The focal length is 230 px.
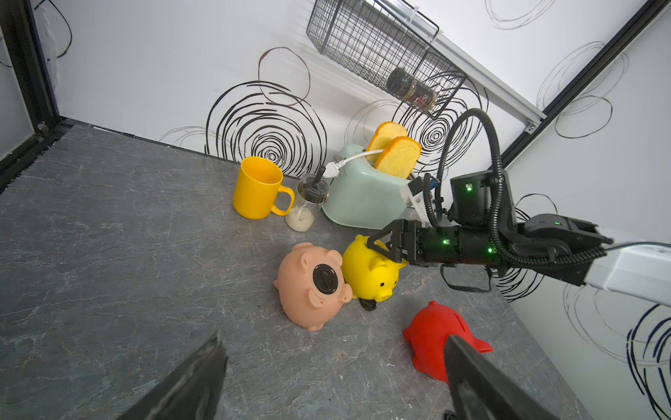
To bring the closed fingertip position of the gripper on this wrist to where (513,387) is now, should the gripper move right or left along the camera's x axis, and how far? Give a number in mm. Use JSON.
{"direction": "right", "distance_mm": 51}

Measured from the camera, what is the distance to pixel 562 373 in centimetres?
63.0

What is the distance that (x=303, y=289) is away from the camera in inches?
12.92

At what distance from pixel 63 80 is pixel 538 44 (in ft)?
3.54

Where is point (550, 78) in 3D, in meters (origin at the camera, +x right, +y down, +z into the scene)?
(0.628, -0.362, 0.677)

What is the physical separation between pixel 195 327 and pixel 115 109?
0.48 m

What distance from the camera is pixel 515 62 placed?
62.2 centimetres

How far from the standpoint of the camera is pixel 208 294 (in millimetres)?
356

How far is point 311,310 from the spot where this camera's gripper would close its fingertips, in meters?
0.24

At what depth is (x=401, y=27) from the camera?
1.561 feet

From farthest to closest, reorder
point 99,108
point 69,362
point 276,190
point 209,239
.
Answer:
point 99,108 → point 276,190 → point 209,239 → point 69,362

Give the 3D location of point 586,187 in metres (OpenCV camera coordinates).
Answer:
(0.704, -0.066, 0.651)

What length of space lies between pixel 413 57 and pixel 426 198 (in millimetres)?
349

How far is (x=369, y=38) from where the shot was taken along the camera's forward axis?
1.577 feet

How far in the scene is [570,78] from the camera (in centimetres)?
69.2

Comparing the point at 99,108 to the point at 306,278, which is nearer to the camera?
the point at 306,278

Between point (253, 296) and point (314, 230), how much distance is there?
207 mm

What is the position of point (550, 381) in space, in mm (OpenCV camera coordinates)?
(523, 380, 563)

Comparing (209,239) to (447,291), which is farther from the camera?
(447,291)

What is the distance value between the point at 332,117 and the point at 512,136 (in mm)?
630

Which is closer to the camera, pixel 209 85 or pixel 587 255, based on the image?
pixel 587 255

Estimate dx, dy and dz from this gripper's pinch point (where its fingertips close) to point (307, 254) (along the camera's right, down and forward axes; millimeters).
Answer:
(-38, 7, 249)

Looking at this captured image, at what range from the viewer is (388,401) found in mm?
365

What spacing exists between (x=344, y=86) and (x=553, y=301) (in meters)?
0.81

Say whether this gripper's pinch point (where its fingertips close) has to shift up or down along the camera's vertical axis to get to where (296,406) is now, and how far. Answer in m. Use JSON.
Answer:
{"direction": "down", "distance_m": 0.189}

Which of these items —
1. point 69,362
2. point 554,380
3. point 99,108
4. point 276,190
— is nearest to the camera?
point 69,362

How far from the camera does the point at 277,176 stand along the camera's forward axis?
0.48 m
